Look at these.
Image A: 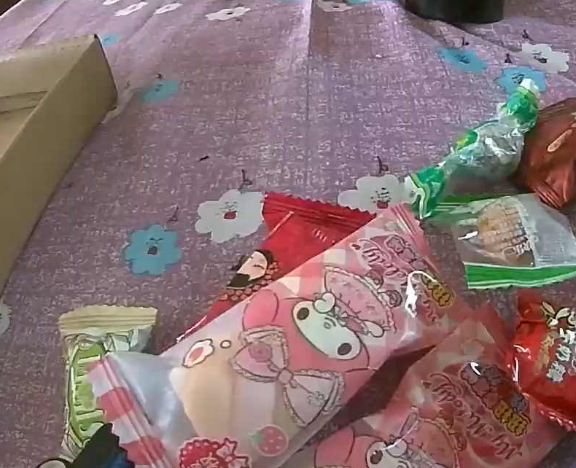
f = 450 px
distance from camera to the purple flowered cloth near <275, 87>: 195 mm
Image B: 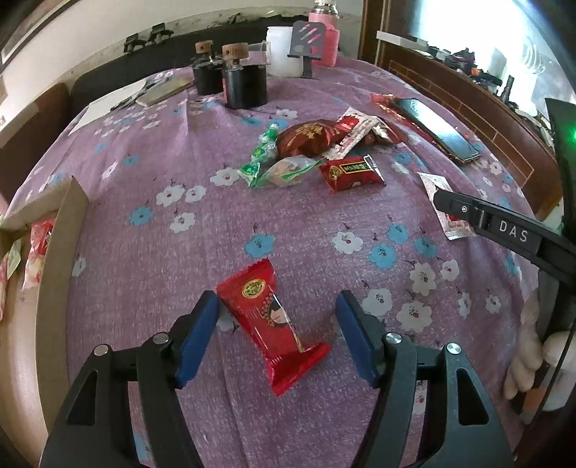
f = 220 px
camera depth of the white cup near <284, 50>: 288 mm
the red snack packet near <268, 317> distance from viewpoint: 101 mm
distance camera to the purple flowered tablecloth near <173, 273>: 133 mm
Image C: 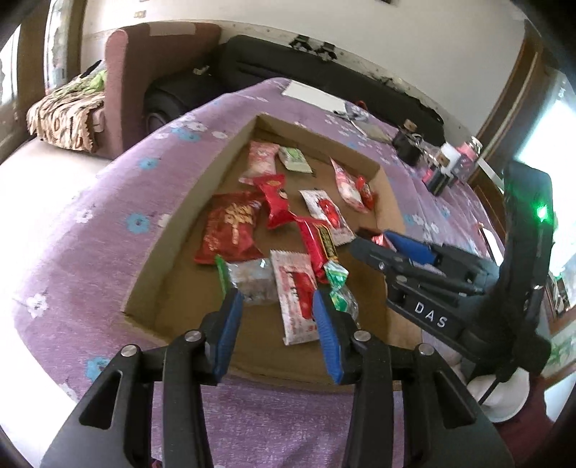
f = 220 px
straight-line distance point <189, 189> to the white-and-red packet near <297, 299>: 115 mm
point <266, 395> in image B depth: 94 mm
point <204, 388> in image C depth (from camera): 107 mm
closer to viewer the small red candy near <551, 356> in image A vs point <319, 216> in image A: The small red candy near <551, 356> in image A
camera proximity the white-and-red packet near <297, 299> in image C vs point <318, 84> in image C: The white-and-red packet near <297, 299> in image C
